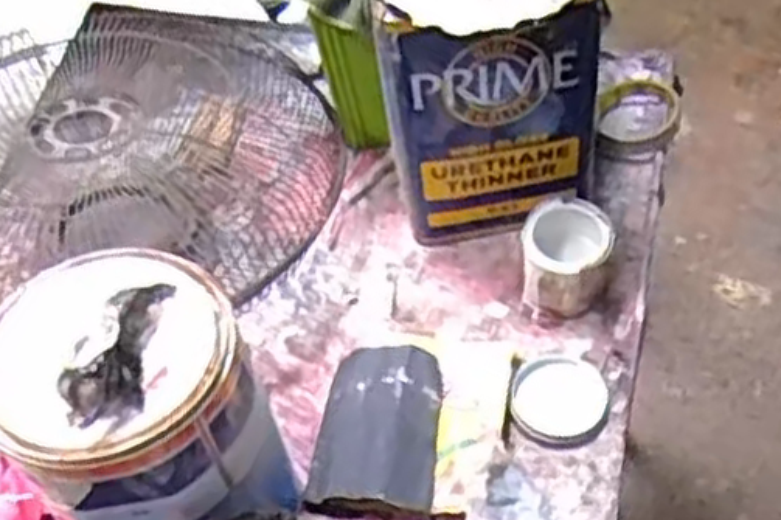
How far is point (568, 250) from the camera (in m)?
0.850
